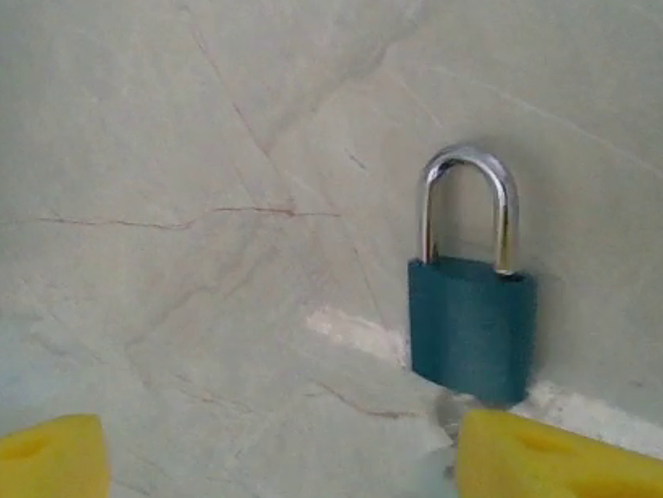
Is point x=112, y=172 nearer than 0.1 m to the camera or not?
(1) Yes
(2) No
Answer: (2)
Is the padlock at pixel x=469, y=327 nearer than 0.06 m to the camera or not?
(1) Yes
(2) No
Answer: (2)
Is point x=647, y=223 nearer than 0.06 m to the camera or not?
(1) Yes
(2) No
Answer: (2)
Is point x=469, y=167 nearer than 0.09 m to the camera or not?
(1) No
(2) Yes
Answer: (1)
Is point x=47, y=458 nearer than 0.1 m to the camera or not?
(1) No
(2) Yes
Answer: (2)
Is point x=586, y=33 nearer than 0.05 m to the camera or not?
(1) No
(2) Yes
Answer: (1)
What's the depth to point x=519, y=482?
(1) 0.075 m
(2) 0.045 m
Answer: (1)
how far away is point x=183, y=75 from the camera in this shot
(1) 0.159 m
(2) 0.320 m
Answer: (1)
